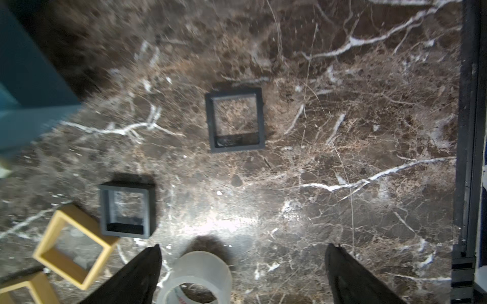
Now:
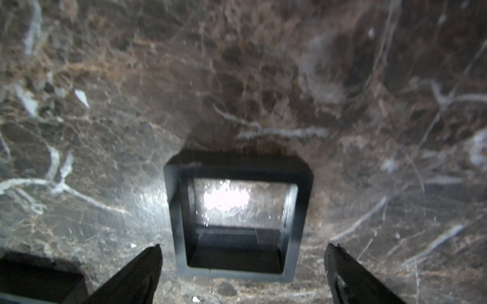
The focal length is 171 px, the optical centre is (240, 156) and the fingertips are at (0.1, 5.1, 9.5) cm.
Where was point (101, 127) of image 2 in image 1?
[175, 91]
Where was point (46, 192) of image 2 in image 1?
[145, 130]
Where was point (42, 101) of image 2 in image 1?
[153, 84]
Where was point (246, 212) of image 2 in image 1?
[240, 125]
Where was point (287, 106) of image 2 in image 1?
[249, 70]
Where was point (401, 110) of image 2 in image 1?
[294, 64]
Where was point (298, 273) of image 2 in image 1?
[273, 160]
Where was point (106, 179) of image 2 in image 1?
[175, 117]
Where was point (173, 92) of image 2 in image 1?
[205, 71]
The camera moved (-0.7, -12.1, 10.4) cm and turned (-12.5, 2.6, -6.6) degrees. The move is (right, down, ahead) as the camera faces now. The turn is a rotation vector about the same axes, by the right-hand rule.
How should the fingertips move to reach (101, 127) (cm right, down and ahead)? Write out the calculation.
Same point in image 1: (175, 91)
Lens distortion: small, but non-square pixels can throw off triangulation
Depth by eye ≈ 9.4 cm
Right of the camera = (x - centre x) * depth / focal length = (101 - 240) * 9.4 / 171 = -7.6 cm
Down from the camera = (y - centre y) * depth / focal length = (127 - 156) * 9.4 / 171 = -1.6 cm
Offset = (right, down, depth) - fingertips = (-7.6, -1.6, 9.4) - (0.1, 5.1, 9.5) = (-7.7, -6.7, -0.1) cm
Between the fingers? no
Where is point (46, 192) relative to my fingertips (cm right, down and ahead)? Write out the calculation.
Same point in image 1: (145, 130)
Lens distortion: small
Without the rotation = (145, 130) rotated by (12.5, -2.6, 6.6) degrees = (134, 76)
Shift in y = 76 - 192 = -116 px
Pixels from centre = 76 - 156 = -80 px
Depth = (focal length * move down - pixels from centre * move ahead) / shift = (171 * (-12.1) - (-80) * 10.4) / (-116) = (-2069.1 - (-832)) / (-116) = -1237.1 / (-116) = 10.7 cm
Right of the camera ≈ -12.3 cm
Down from the camera ≈ 2.1 cm
Offset = (right, down, depth) - fingertips = (-12.3, 2.1, 10.7) - (0.1, 5.1, 9.5) = (-12.4, -3.0, 1.2) cm
Between the fingers? no
